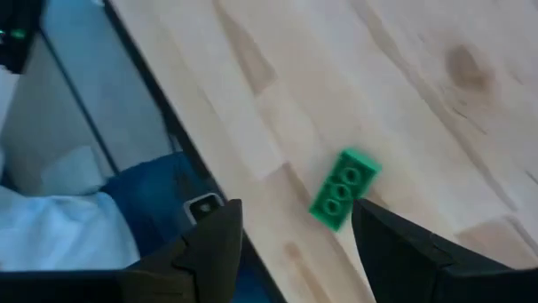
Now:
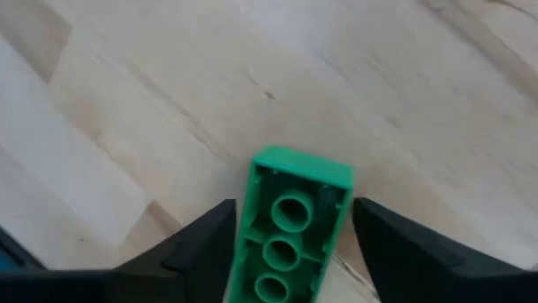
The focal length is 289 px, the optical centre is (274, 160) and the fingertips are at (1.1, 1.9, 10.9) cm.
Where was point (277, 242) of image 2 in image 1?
[340, 186]
